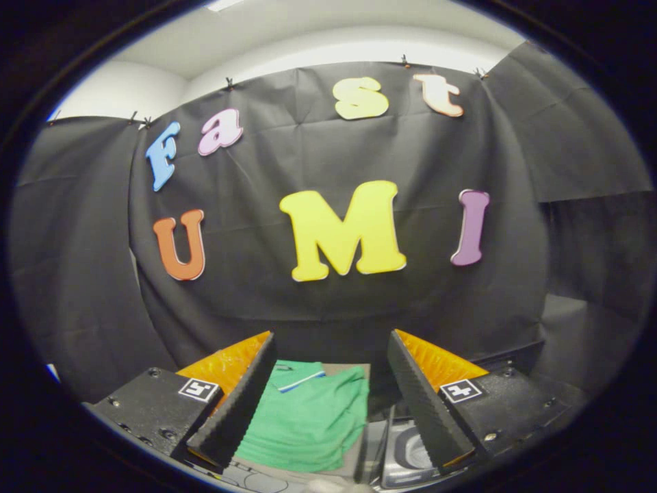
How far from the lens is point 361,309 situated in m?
0.699

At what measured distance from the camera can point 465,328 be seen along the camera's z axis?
0.676 meters

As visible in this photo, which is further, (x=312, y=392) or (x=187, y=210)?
(x=187, y=210)

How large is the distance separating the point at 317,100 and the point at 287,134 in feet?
0.648

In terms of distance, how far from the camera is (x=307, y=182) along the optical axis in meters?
0.663

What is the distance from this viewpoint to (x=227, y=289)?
0.751m

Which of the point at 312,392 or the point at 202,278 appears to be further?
the point at 202,278

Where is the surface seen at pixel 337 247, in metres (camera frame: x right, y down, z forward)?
(0.026, 0.004, 0.671)

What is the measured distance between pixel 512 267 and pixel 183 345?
4.953ft

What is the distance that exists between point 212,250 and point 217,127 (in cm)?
57.6

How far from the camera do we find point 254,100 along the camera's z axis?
65.4 cm

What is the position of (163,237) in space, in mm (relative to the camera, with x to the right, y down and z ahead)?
(-731, -46, 767)

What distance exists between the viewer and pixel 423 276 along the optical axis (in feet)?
2.181

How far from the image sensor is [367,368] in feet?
1.218

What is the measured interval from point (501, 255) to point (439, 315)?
34.4 centimetres

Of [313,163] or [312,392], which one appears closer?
[312,392]

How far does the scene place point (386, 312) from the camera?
2.276 feet

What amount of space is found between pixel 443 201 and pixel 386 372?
0.774 metres

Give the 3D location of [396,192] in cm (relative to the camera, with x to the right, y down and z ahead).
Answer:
(20.6, -19.1, 63.2)

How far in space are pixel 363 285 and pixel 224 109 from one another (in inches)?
38.58

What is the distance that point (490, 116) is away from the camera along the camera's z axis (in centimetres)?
53.3
